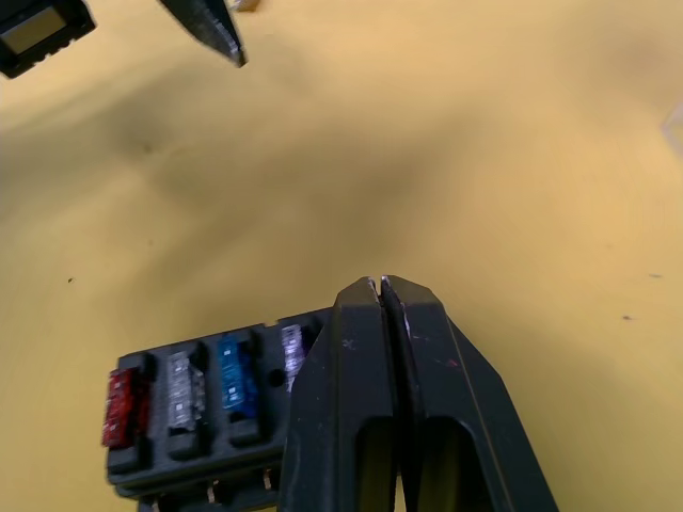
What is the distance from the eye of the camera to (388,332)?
77 millimetres

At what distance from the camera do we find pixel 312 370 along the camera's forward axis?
0.218ft

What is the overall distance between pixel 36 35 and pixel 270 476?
6.00 inches

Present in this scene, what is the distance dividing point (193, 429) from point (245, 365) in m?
0.018

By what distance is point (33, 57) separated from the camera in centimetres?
14.0

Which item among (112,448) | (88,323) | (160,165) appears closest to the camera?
(112,448)

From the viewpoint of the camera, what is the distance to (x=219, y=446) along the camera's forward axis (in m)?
0.096

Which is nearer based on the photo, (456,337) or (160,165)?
(456,337)

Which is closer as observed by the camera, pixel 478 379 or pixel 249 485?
pixel 478 379

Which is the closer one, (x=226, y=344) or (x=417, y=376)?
(x=417, y=376)

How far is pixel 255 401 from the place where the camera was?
10.0 centimetres

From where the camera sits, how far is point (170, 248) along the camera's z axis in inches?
6.99

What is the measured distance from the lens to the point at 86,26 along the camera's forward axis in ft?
0.462

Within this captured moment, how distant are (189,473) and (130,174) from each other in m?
0.159

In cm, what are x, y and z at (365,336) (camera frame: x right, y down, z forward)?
(0.4, 1.4, 6.9)

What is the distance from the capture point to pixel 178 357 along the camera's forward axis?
0.340ft

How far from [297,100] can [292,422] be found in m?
0.195

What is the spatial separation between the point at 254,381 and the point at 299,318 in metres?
0.020

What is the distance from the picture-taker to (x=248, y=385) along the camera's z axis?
0.100 m

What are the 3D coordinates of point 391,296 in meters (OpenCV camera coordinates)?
(0.011, 0.009, 0.087)

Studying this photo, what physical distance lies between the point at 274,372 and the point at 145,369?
0.103 feet

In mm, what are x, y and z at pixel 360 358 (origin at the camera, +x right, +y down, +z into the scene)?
(3, 17, 65)

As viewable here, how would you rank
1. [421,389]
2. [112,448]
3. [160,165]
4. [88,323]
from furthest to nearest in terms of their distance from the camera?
[160,165] > [88,323] > [112,448] > [421,389]
